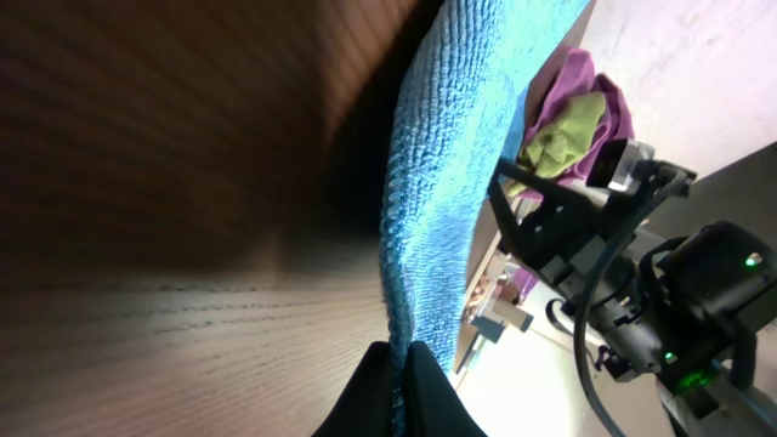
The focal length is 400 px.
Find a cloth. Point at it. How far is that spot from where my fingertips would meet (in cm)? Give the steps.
Where the fingertips would meet: at (388, 358), depth ≈ 9.5 cm
Cloth: at (556, 147), depth ≈ 49.2 cm
Forward = object depth - fingertip depth = 49.2 - 9.5 = 39.7 cm
Right of the fingertips ≈ 20.7 cm
Down from the fingertips ≈ -12.4 cm
Distance = sqrt(forward^2 + right^2 + down^2) = sqrt(39.7^2 + 20.7^2 + (-12.4)^2) = 46.5 cm
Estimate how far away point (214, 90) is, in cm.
6.2
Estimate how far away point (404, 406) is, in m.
0.06
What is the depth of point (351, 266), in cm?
16.1
